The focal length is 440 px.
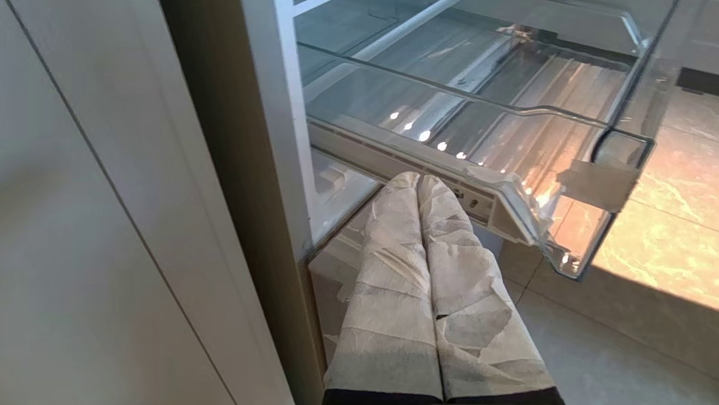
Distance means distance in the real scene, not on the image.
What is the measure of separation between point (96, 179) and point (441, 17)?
589mm

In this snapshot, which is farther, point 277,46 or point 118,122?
point 277,46

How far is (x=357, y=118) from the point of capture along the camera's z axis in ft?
1.354

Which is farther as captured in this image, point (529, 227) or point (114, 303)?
point (529, 227)

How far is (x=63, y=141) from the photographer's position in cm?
22.8

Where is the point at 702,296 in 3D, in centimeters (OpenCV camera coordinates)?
(105.6, 29.0, 130.7)

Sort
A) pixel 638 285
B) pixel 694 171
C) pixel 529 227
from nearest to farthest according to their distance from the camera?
pixel 529 227, pixel 638 285, pixel 694 171

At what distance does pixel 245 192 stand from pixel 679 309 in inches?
56.22

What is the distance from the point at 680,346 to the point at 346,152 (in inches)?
50.65

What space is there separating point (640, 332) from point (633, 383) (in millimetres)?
171

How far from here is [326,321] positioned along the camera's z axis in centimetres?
46.6

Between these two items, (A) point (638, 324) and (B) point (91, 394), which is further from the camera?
(A) point (638, 324)

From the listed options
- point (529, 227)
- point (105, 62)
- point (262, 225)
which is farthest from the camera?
point (262, 225)

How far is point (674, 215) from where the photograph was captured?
5.081ft

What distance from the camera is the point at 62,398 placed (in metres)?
0.285

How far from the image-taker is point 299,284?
0.441 m

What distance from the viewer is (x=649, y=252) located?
1.436 m

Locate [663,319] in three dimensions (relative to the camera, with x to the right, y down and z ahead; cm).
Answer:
(89.8, 34.4, 125.8)

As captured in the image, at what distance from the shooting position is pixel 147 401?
1.158 feet

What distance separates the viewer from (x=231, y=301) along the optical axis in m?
0.401

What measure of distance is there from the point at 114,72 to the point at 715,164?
2171mm

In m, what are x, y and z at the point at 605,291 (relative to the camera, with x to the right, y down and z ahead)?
(0.760, 0.276, 1.328)

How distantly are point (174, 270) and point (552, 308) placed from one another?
48.46 inches
